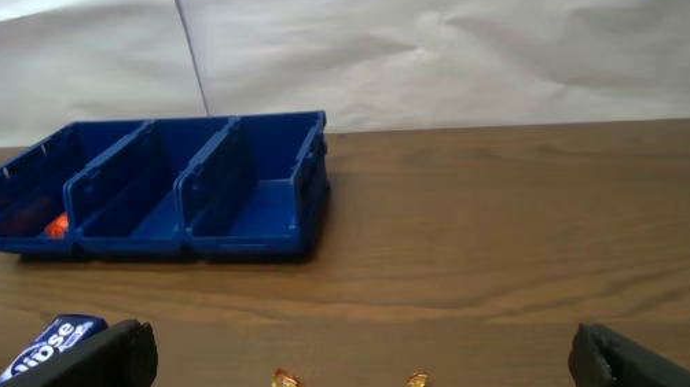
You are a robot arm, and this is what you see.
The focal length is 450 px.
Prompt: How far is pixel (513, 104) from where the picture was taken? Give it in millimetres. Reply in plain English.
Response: About 571 mm.

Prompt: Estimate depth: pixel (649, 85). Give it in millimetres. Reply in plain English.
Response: It's 539 mm away.

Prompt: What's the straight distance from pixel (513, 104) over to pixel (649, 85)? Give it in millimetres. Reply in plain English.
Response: It's about 166 mm.

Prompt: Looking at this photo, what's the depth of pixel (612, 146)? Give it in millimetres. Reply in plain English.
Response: Somewhere near 513 mm.

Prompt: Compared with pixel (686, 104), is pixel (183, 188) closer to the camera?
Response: yes

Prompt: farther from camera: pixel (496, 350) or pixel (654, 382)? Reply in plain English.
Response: The farther one is pixel (496, 350).

